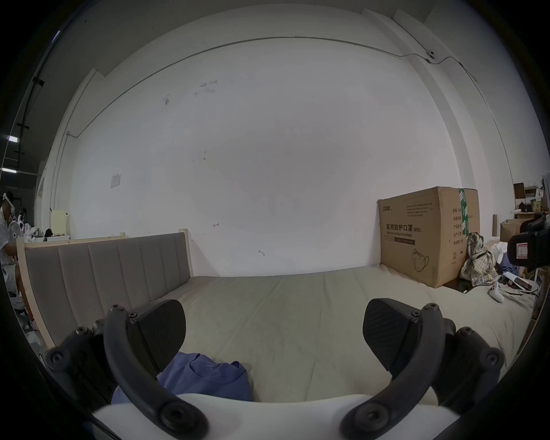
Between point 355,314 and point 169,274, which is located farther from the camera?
point 169,274

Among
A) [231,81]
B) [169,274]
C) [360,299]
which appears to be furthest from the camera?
[231,81]

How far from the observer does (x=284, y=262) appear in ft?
3.766

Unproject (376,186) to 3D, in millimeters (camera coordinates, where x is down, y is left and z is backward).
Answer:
(-268, -797, -1105)

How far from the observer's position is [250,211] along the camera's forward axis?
1.166 m

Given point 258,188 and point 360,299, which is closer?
point 360,299

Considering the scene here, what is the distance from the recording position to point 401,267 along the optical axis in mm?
819

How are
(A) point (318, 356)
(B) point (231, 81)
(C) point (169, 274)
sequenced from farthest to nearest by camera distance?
1. (B) point (231, 81)
2. (C) point (169, 274)
3. (A) point (318, 356)

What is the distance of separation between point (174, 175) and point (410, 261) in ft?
6.114

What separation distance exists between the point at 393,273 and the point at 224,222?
4.039 feet

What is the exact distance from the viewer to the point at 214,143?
118.8cm

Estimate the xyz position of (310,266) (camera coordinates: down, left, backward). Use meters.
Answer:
(0.337, -0.257, -1.136)

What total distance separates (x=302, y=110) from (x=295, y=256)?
117.7 centimetres

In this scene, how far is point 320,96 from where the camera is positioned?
1.129 metres

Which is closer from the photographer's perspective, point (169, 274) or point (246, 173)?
point (169, 274)

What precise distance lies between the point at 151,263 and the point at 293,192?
103.3cm

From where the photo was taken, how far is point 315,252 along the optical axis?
3.724 ft

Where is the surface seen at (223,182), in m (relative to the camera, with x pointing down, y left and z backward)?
(-0.289, 0.396, -1.180)

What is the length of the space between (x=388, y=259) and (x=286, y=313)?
880mm

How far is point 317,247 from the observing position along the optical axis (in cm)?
113.5

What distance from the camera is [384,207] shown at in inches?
40.58

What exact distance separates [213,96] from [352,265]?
6.363ft

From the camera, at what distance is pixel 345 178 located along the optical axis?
112.2 centimetres
